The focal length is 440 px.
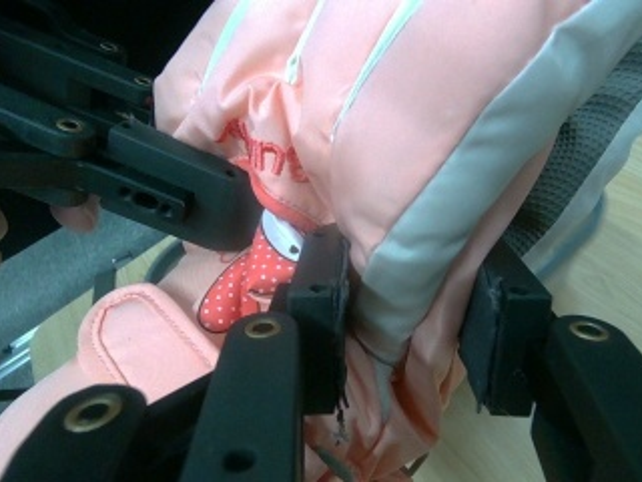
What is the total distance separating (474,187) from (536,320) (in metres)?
0.026

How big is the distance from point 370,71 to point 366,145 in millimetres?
13

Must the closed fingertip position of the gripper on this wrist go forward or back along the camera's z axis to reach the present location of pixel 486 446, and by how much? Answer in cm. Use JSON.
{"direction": "forward", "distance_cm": 15.1}

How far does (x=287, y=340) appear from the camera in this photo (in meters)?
0.065

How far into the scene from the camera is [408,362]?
90mm

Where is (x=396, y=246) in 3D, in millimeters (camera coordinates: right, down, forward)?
(13, 1, 76)

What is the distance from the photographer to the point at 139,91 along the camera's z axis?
0.441 ft

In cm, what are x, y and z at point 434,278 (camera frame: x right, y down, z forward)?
(2.1, 0.7, 8.0)

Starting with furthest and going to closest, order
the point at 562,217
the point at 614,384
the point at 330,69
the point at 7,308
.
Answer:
the point at 7,308 → the point at 562,217 → the point at 330,69 → the point at 614,384

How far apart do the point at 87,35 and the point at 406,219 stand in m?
0.136

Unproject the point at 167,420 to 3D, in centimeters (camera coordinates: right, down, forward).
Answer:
(-2.1, 2.5, 6.3)

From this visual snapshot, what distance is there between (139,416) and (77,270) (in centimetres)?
153.0

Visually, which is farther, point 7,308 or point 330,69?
point 7,308

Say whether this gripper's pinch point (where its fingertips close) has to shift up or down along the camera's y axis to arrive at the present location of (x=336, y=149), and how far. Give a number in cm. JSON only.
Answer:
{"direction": "up", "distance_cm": 2.5}

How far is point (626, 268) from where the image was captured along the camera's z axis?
296 millimetres

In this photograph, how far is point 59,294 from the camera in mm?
1361

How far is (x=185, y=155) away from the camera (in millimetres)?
110

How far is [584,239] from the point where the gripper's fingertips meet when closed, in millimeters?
178

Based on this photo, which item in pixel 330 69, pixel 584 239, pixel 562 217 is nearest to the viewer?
pixel 330 69

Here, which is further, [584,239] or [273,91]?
[584,239]

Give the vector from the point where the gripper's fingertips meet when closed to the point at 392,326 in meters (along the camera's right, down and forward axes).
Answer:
(-0.004, 0.008, -0.025)

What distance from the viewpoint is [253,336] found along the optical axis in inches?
2.63

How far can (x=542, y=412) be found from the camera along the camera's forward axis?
0.227ft

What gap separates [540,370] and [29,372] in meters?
1.426

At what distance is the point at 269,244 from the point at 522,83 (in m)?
0.059

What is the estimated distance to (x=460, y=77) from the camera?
0.064m

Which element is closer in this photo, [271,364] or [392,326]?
[271,364]
